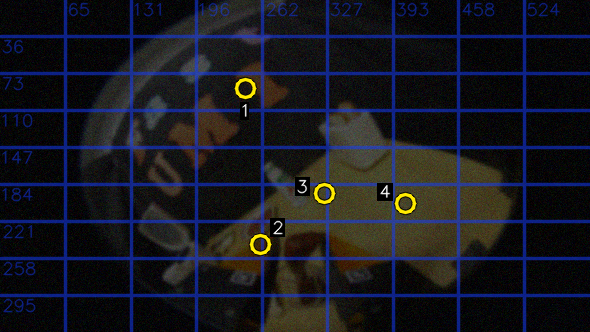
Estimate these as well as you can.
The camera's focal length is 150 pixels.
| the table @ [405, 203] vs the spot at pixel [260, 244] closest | the spot at pixel [260, 244] |
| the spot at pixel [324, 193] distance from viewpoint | 43 cm |
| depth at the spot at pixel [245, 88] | 61 cm |
